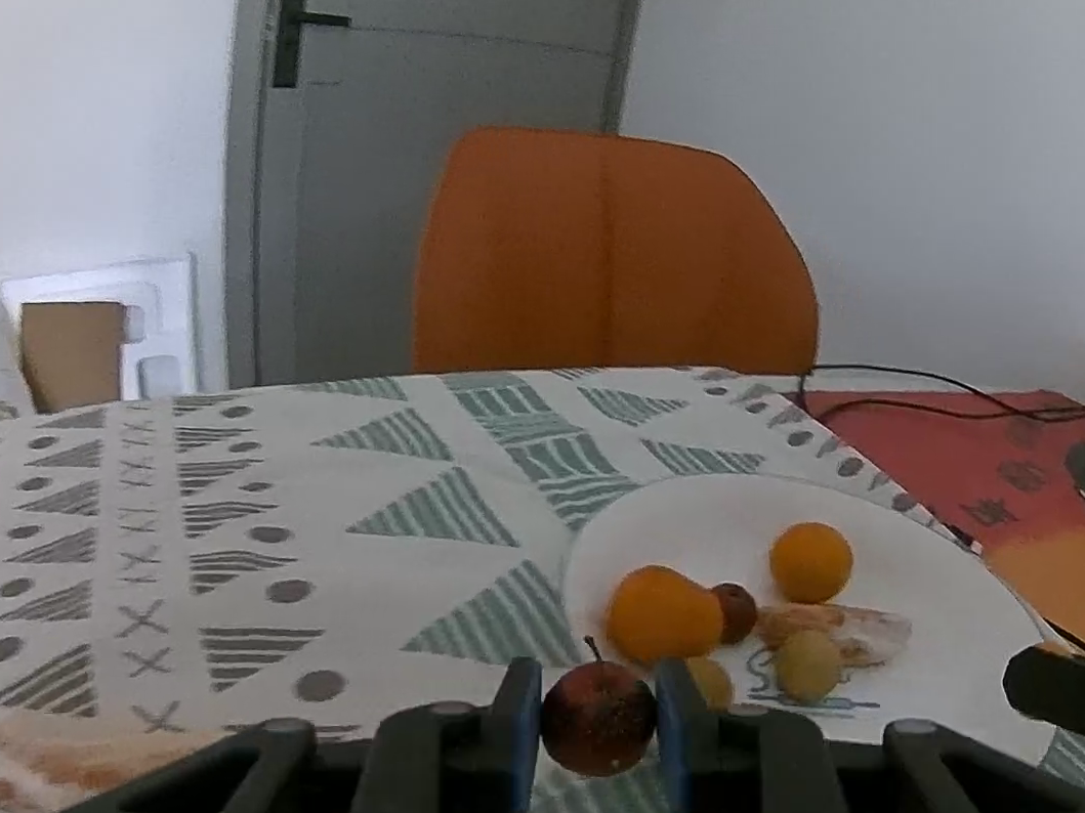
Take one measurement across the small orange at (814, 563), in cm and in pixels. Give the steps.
Real size ≈ 3.8 cm
Edges: (769, 563), (852, 563)
Apparent size = 852 - 769 = 83 px
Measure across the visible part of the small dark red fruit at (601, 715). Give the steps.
Real size ≈ 2.1 cm
Edges: (563, 766), (634, 672)
Apparent size = sqrt((634 - 563)^2 + (766 - 672)^2) = 118 px
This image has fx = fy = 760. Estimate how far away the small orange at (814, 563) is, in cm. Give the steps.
Distance from the camera = focal length * real size / apparent size = 760 * 3.8 / 83 = 34.8 cm
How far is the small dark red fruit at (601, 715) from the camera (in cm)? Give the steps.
Distance from the camera = focal length * real size / apparent size = 760 * 2.1 / 118 = 13.5 cm
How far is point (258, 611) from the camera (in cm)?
28.0
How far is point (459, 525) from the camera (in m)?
0.356
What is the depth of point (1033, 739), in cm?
23.7
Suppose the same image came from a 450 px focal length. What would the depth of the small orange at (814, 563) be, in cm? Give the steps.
Distance from the camera = focal length * real size / apparent size = 450 * 3.8 / 83 = 20.6 cm
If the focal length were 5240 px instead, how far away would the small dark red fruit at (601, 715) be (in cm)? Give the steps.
Distance from the camera = focal length * real size / apparent size = 5240 * 2.1 / 118 = 93.3 cm
